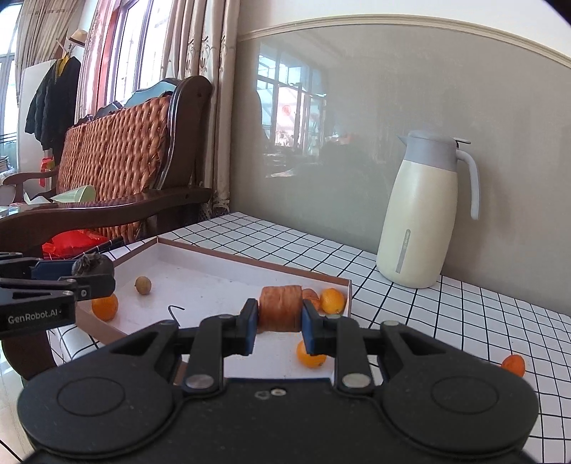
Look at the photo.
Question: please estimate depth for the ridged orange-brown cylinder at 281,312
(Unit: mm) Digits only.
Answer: 132

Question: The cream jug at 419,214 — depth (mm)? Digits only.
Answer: 395

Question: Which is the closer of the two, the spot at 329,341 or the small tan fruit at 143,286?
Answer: spot at 329,341

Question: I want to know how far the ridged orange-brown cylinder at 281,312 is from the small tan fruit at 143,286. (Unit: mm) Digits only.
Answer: 286

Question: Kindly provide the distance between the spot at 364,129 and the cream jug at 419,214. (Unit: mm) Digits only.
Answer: 259

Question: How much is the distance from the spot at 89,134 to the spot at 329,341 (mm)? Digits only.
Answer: 1535

